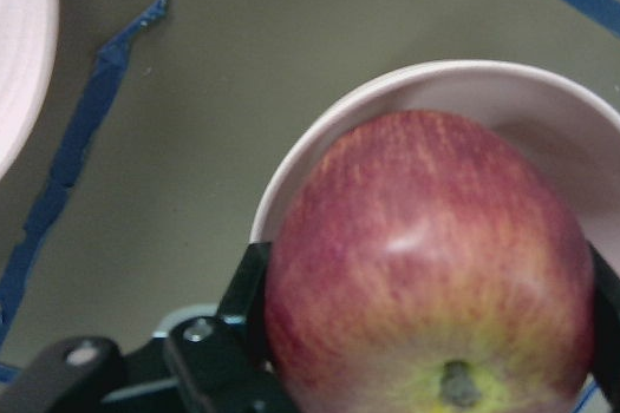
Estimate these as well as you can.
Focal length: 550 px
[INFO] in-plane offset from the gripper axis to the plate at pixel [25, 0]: Left by 11.2 centimetres, then up by 7.5 centimetres.
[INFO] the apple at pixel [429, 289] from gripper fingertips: 5.0 centimetres.
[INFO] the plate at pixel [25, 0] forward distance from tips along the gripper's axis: 1.1 centimetres.
